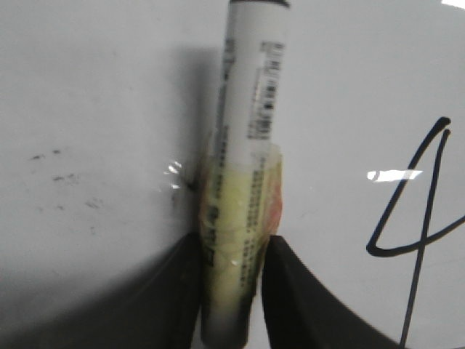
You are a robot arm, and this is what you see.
To back the gripper away from the whiteboard at <109, 83> along the image's horizontal axis, should it move left or right?
Answer:
right
With the whiteboard at <109, 83> as the goal, is the required motion of the white marker at <241, 200> to the left or to the right in the image?
Answer:
left
Looking from the white marker at <241, 200> in the image, is the whiteboard at <109, 83> up or down?
Answer:
up
